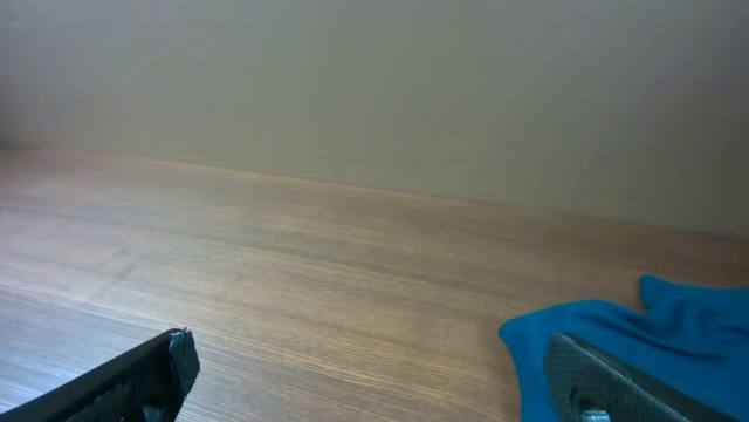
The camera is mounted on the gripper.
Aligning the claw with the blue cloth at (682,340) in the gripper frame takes 28.5 centimetres right and 18.1 centimetres down.
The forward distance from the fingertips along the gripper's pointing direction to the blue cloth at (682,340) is 19.4 centimetres.
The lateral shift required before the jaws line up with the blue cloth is 28.5 centimetres right.
